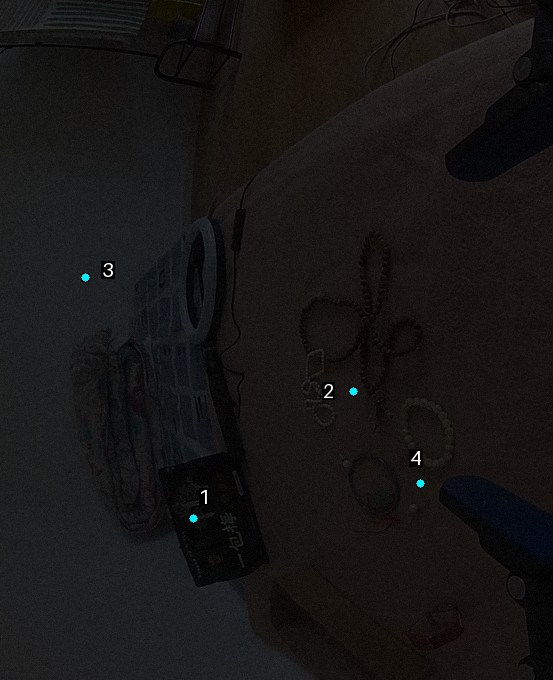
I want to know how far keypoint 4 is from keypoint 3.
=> Somewhere around 1.696 m.
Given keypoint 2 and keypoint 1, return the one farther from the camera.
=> Keypoint 1, it's more distant.
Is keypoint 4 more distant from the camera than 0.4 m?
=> No.
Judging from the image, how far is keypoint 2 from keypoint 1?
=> It's about 0.410 m.
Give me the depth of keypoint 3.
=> Looks like 1.538 m.
